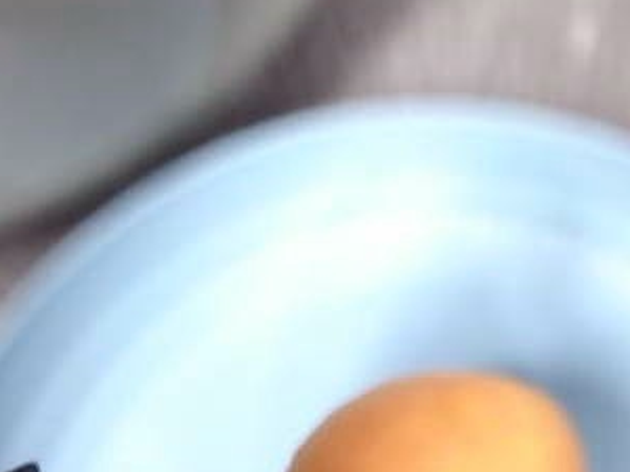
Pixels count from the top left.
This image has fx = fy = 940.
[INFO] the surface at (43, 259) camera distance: 9.2 in.
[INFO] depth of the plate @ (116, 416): 8.2 in.
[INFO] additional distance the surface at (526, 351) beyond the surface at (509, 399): 2.0 in.
